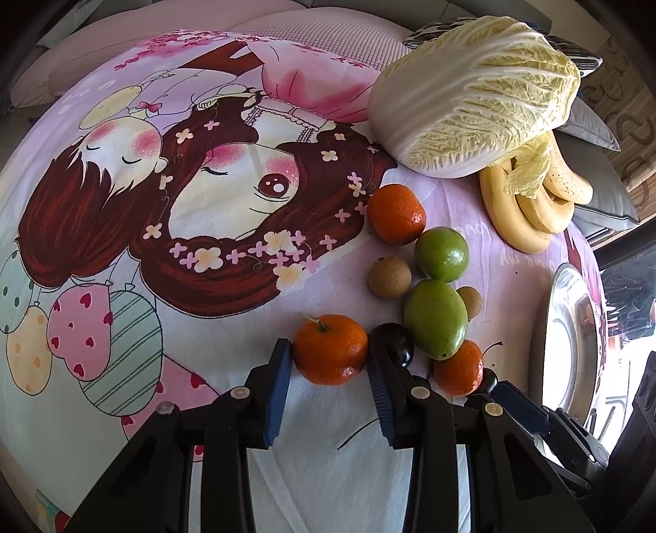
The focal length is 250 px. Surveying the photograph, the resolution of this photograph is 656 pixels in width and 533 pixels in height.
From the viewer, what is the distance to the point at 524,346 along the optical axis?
7.10 inches

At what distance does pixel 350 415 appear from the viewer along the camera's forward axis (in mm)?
127

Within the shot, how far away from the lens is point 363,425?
127mm

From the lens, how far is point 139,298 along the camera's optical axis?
0.113m

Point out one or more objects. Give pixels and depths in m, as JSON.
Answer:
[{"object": "dark cherry", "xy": [396, 345], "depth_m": 0.128}, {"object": "stemmed tangerine", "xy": [328, 342], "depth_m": 0.112}]

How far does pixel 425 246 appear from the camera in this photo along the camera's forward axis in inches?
5.47

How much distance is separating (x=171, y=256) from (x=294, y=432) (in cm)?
11.9

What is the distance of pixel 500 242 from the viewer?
0.207 meters

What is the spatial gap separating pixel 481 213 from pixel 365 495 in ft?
0.827

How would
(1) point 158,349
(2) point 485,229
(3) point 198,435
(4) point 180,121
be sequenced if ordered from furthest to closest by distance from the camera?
(2) point 485,229 → (4) point 180,121 → (1) point 158,349 → (3) point 198,435

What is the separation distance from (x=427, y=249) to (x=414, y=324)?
45 mm

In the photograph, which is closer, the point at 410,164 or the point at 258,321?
the point at 258,321

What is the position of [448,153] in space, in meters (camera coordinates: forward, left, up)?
(0.148, -0.087, 0.093)

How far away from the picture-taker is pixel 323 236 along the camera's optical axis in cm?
15.3

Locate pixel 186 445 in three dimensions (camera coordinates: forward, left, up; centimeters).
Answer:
(6.1, 4.6, -5.4)

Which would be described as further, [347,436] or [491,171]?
[491,171]

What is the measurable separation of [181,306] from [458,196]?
23.4 centimetres

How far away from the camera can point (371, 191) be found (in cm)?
17.5
